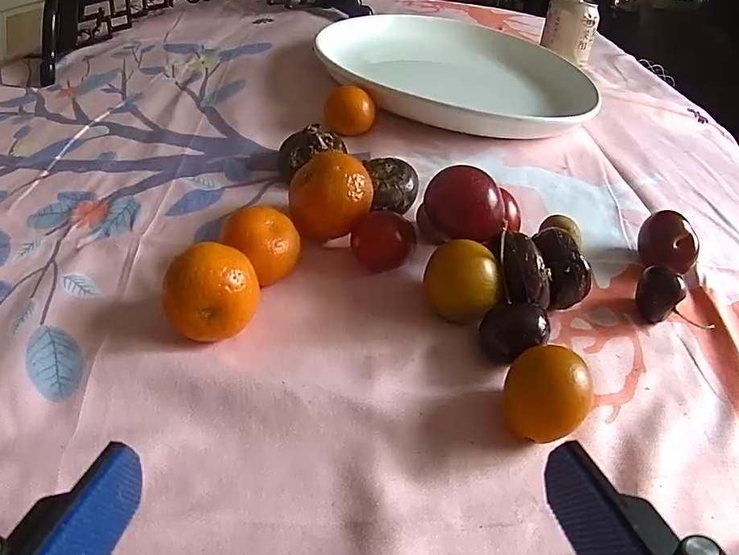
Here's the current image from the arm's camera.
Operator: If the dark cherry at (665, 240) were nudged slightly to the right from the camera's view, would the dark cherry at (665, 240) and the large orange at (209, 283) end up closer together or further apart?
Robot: further apart
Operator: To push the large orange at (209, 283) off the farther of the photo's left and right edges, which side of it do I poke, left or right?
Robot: left
